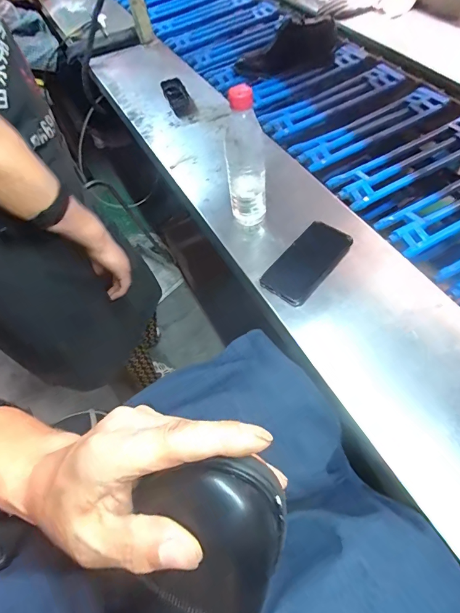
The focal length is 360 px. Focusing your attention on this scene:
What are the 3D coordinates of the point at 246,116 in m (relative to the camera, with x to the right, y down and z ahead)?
(0.023, -0.268, 0.512)

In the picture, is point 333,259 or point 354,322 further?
point 333,259

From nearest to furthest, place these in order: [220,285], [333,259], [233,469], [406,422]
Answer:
[233,469] < [406,422] < [333,259] < [220,285]

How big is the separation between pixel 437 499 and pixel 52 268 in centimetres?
62.8

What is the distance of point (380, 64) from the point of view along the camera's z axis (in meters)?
1.012

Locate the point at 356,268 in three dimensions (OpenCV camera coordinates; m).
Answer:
(0.204, -0.061, 0.588)

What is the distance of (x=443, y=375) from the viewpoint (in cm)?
48.2

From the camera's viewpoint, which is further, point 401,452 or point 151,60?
point 151,60

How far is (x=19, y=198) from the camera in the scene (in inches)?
18.61

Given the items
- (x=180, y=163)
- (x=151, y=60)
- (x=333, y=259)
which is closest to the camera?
(x=333, y=259)

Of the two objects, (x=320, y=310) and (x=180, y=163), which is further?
(x=180, y=163)

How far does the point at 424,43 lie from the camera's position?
1127 millimetres

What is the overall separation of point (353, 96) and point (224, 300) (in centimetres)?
79.0

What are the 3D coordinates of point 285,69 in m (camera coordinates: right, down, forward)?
(0.160, -0.678, 1.041)

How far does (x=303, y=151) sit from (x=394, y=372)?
567 millimetres

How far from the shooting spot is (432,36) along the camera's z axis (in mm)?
1112

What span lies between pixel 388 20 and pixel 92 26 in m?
0.927

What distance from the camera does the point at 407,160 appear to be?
30.94 inches

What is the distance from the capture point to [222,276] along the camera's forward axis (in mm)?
1444

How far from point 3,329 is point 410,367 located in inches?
27.29

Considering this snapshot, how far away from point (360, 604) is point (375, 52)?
1294mm

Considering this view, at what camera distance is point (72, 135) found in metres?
1.580

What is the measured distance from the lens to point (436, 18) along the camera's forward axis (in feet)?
3.554
